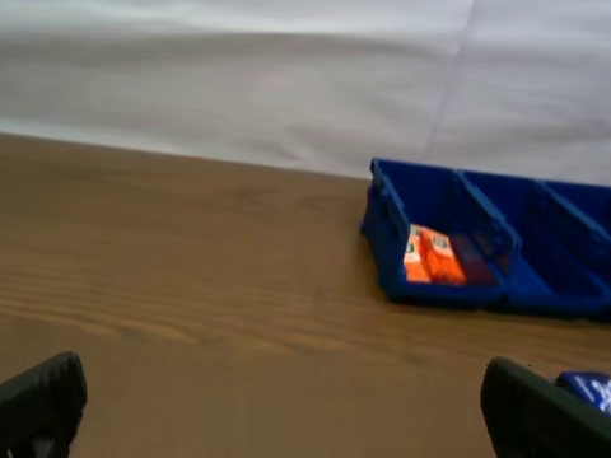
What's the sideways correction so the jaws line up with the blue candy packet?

Right: 21.8 centimeters

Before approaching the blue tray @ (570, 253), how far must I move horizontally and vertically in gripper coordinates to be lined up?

Right: 27.7 centimeters / down: 13.0 centimeters

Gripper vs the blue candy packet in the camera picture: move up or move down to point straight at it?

Down

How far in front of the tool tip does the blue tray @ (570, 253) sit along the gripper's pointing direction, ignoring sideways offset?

Approx. 30.3 centimeters

